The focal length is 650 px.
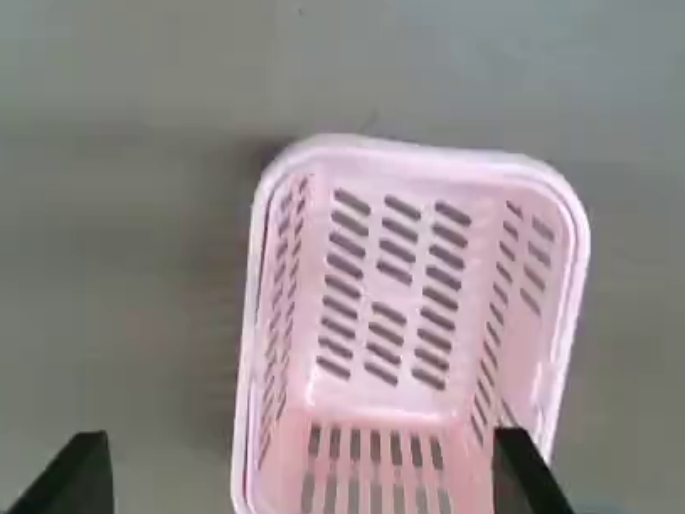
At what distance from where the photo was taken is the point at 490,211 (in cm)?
52.3

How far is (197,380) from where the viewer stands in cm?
57.9

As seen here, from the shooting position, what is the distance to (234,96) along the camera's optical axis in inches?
20.12

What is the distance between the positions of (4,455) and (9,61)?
353 mm

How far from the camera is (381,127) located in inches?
20.22

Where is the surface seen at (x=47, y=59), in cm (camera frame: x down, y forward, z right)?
(-15.7, 50.7, -23.5)

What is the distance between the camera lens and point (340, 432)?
0.56 meters

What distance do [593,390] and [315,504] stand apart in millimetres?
261

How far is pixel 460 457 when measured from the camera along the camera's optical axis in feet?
1.75

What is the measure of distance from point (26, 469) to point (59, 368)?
108 millimetres

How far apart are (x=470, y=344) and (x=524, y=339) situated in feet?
0.38

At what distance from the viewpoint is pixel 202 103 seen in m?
0.51

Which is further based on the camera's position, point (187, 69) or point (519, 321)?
point (187, 69)

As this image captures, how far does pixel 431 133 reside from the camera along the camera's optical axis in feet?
1.69

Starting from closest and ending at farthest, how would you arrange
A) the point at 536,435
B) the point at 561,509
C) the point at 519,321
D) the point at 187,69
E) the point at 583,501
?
the point at 561,509 → the point at 536,435 → the point at 519,321 → the point at 187,69 → the point at 583,501

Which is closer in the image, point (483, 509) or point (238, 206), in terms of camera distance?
point (483, 509)

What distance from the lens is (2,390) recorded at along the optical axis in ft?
1.93

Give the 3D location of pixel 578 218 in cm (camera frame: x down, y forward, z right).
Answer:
(-2.3, 37.4, 13.6)

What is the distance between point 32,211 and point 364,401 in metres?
0.33

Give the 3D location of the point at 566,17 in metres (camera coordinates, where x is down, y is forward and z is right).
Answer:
(-0.184, 0.486, 0.172)

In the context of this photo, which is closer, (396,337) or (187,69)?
(187,69)

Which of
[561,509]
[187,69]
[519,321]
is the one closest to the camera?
[561,509]

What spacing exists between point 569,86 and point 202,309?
351mm
